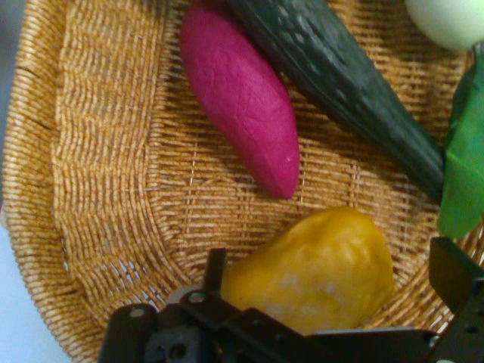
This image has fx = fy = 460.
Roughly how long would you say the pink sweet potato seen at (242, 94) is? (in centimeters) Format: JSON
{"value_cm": 9.3}
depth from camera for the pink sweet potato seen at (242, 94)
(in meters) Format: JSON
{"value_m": 0.208}
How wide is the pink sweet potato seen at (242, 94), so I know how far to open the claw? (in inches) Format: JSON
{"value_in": 1.5}
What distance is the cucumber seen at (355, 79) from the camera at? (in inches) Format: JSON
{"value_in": 8.2}
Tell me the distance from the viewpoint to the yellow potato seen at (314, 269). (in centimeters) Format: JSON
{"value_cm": 20.1}
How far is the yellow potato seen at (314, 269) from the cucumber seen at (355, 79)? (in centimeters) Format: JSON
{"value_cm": 8.7}
